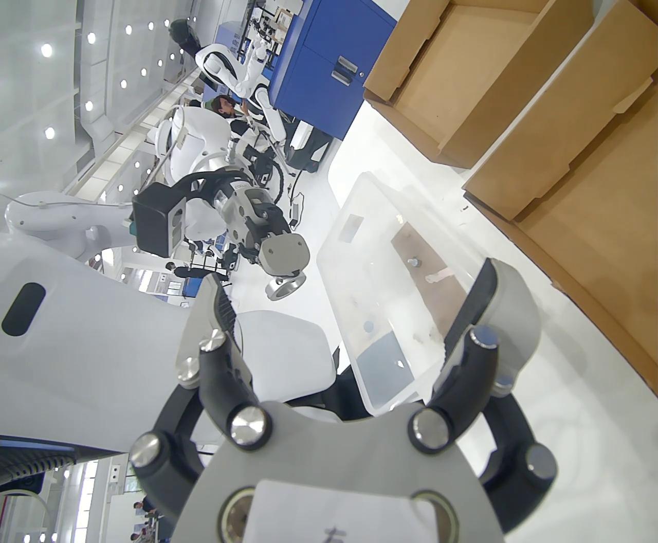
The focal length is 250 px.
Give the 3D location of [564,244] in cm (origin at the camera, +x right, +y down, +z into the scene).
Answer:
(22.5, -1.7, 23.3)

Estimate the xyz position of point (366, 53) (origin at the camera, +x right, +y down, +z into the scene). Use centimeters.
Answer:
(15.2, -100.1, 113.8)

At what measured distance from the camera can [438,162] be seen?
12.84 inches

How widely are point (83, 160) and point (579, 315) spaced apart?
6333mm

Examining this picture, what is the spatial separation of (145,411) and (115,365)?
0.072 metres

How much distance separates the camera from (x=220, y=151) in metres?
0.307

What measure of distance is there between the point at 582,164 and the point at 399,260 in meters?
0.254

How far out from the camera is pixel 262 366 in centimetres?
40.9

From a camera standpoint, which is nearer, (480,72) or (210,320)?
(210,320)

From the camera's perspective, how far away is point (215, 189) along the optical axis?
299 millimetres

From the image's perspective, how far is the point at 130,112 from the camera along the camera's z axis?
4.820 meters

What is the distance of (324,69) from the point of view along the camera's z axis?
109.4 centimetres

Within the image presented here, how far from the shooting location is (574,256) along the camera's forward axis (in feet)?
0.736

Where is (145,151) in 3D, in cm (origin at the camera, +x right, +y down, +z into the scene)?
(-397.0, -230.7, 484.8)

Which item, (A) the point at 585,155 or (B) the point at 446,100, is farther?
(B) the point at 446,100

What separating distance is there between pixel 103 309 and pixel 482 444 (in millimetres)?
501

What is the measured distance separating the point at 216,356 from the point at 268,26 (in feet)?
8.980

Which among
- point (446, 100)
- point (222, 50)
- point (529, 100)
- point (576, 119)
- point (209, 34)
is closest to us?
point (576, 119)

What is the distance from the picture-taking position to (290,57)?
40.65 inches

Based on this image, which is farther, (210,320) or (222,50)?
(222,50)

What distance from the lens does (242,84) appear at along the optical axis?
1.912 m

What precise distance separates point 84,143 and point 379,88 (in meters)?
5.933

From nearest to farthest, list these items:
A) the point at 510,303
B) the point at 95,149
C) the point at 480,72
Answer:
the point at 510,303 → the point at 480,72 → the point at 95,149
